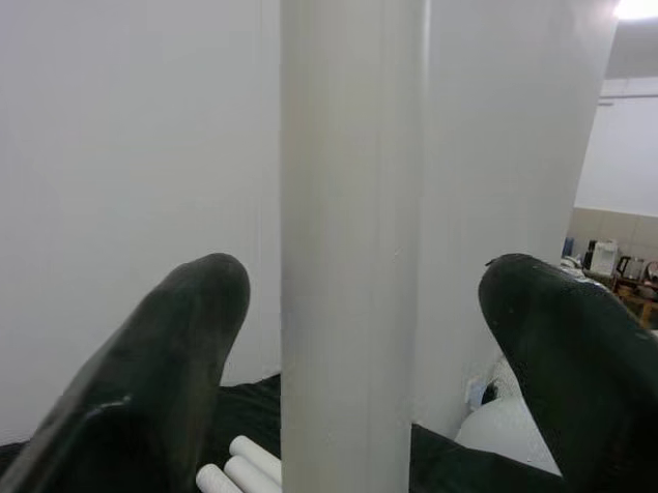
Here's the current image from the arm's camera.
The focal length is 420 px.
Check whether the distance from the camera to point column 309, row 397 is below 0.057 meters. Nope.
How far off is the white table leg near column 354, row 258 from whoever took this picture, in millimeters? 88 millimeters.
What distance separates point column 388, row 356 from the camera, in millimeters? 93 millimeters.
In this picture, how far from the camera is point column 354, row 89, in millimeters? 82 millimeters.
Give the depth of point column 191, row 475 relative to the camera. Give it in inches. 2.7 inches.
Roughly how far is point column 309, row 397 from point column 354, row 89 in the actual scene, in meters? 0.069 meters.
